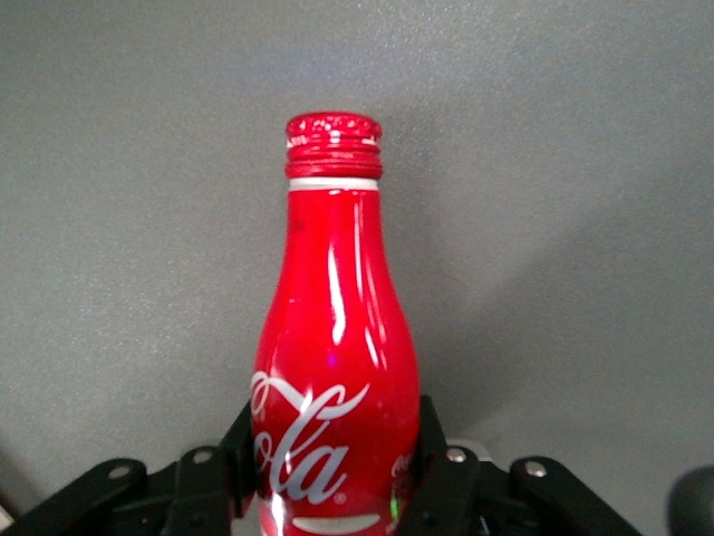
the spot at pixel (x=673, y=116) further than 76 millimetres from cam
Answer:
Yes.
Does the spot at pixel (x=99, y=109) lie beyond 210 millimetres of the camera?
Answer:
No.
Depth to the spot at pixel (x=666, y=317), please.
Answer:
152 millimetres.
